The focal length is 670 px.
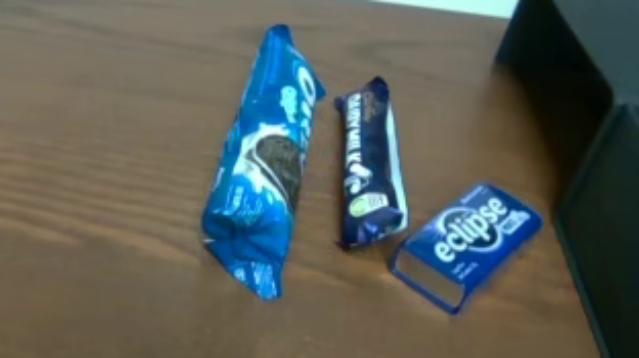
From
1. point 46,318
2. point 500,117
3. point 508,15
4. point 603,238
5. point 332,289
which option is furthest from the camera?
point 508,15

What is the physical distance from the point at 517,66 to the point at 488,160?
0.436 ft

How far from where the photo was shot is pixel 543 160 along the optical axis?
450 mm

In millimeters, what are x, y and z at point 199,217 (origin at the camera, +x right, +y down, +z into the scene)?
(-64, 21, 348)

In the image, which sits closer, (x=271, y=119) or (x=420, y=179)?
(x=271, y=119)

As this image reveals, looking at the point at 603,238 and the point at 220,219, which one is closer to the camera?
the point at 220,219

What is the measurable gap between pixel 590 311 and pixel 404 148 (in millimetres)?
142

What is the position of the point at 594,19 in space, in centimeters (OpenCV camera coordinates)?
(16.2, -9.6, 43.3)

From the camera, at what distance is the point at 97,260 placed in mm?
311

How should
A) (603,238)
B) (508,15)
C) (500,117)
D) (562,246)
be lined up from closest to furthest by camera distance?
(603,238)
(562,246)
(500,117)
(508,15)

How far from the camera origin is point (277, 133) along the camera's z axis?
13.54 inches

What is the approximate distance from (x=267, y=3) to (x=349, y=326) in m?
0.349

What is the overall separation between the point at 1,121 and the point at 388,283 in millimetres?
246

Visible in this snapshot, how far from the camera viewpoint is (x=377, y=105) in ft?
1.361

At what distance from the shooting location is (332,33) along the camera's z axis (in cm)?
54.7

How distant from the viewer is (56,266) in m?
0.302

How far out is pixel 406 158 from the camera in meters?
0.425

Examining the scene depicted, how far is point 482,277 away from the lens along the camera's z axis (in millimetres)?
325

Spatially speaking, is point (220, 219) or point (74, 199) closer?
point (220, 219)

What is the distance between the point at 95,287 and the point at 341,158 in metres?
0.174

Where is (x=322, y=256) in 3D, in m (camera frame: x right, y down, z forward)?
(0.000, 0.040, 0.344)

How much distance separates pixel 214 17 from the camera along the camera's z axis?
1.766 feet

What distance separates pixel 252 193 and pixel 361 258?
75 millimetres
